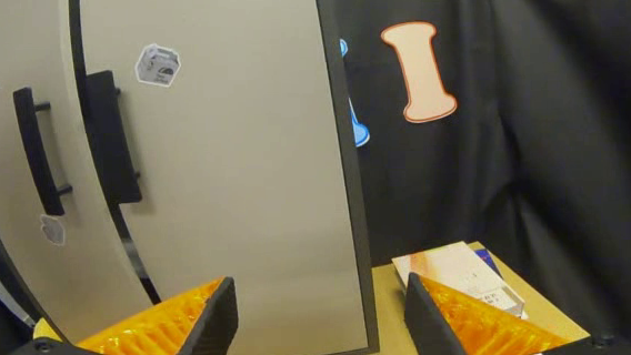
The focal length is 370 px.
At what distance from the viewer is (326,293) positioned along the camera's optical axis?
16.88 inches

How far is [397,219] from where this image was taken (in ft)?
3.28

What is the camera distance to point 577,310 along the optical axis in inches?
30.61

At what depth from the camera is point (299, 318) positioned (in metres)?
0.44

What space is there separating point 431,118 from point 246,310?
786mm

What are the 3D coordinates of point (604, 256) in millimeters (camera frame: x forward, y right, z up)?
(683, 752, -272)

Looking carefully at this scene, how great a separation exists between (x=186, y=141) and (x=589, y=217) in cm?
95.7

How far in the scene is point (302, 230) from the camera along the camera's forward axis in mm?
388

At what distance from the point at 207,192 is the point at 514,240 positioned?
1.07m

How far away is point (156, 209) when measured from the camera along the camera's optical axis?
0.34 metres

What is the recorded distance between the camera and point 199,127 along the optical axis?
323mm

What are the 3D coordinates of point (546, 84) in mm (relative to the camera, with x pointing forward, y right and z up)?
(795, 641, 269)

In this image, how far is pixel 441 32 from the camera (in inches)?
37.01

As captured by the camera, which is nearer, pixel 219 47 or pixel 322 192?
pixel 219 47

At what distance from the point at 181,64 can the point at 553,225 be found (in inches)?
41.44

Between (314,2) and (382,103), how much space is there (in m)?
0.64

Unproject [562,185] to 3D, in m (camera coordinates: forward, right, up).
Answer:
(0.811, 0.683, -0.051)

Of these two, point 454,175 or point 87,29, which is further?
point 454,175

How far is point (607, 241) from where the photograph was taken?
2.210 ft

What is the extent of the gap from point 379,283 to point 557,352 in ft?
2.61
